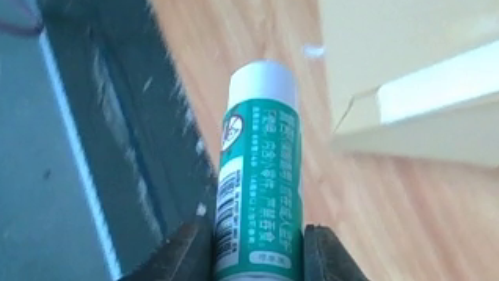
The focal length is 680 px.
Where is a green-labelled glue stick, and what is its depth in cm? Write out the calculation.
Pixel: (259, 206)
Edges: (215, 217), (302, 217)
Span in pixels = 302 - 215 = 87 px
Actual span ≈ 1.8 cm
Distance from the camera = focal length * actual span / span in pixels = 680 * 1.8 / 87 = 14.1 cm
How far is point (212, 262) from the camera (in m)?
0.14
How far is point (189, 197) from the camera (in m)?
0.46
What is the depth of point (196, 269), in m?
0.12
